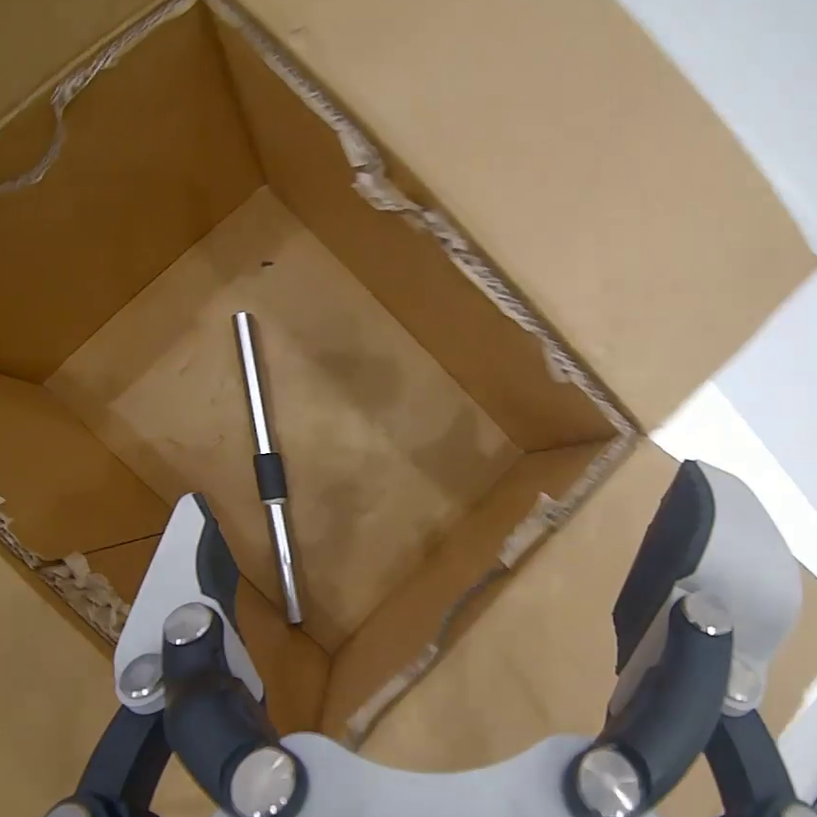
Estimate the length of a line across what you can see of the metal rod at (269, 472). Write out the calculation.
Physical size ≈ 22.3 cm
Opposite edges: (245, 312), (293, 624)
Size in pixels = √((293 - 245)² + (624 - 312)²) = 316 px
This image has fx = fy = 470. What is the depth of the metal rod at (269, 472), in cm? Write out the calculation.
Depth = focal length · physical size / size in pixels = 470 · 22.3 / 316 = 33.2 cm
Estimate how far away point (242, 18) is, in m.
0.195
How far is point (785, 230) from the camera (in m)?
0.216
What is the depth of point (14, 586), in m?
0.178
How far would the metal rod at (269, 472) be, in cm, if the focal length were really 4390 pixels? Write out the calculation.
Depth = focal length · physical size / size in pixels = 4390 · 22.3 / 316 = 309.8 cm
